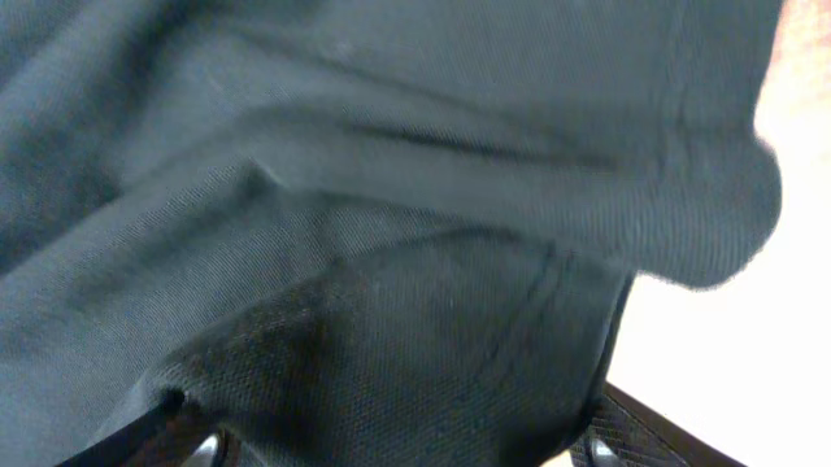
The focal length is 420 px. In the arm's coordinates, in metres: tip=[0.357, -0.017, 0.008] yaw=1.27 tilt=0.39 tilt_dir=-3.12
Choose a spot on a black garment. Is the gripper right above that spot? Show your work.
Black garment: pixel (420, 166)
Spot straight below the gripper: (419, 360)
Error right in the picture ≈ 0.001 m
Error up in the picture ≈ 0.050 m
Picture right, in the arm's axes = (cos(yaw), sin(yaw)) = (cos(1.27), sin(1.27)) = (0.296, 0.955)
Picture up, in the arm's axes = (-sin(yaw), cos(yaw)) = (-0.955, 0.296)
Move = error right × picture right + error up × picture up = 0.001 × (0.296, 0.955) + 0.050 × (-0.955, 0.296) = (-0.047, 0.016) m
Goal = tip + move = (0.357, -0.017) + (-0.047, 0.016) = (0.310, -0.001) m
Distance to move = √((-0.047)² + 0.016²) = 0.050 m
Lined up (within 0.02 m)? 0.050 ≥ 0.02, so no
